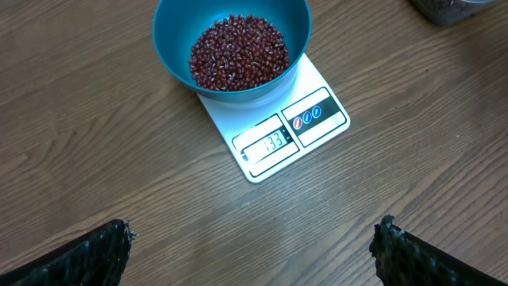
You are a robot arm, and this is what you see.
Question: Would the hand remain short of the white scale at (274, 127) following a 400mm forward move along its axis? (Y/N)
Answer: N

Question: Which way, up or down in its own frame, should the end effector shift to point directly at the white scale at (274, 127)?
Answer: Down.

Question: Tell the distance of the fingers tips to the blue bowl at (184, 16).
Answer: Roughly 29.7cm.

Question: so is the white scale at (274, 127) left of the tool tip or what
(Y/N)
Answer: N

